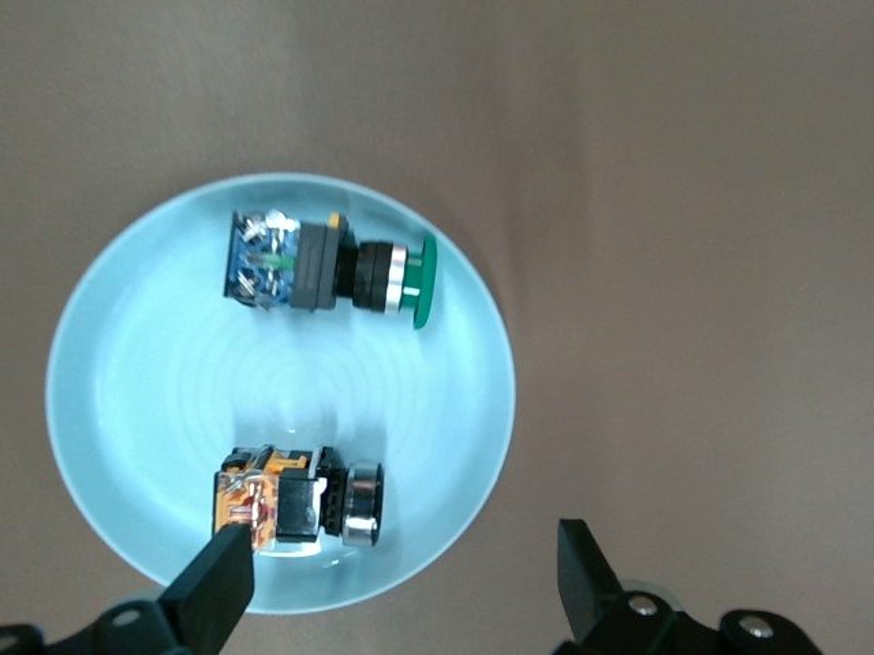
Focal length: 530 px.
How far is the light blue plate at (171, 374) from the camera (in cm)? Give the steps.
True size ≈ 18.4 cm
Opposite edges: (60, 324), (503, 458)
Apparent size = √((503 − 60)² + (458 − 324)²) = 463 px
Depth = focal length × true size ÷ apparent size = 530 × 18.4 ÷ 463 = 21.1 cm
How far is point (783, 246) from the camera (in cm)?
26.1
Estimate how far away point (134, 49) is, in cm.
20.6
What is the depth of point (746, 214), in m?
0.26
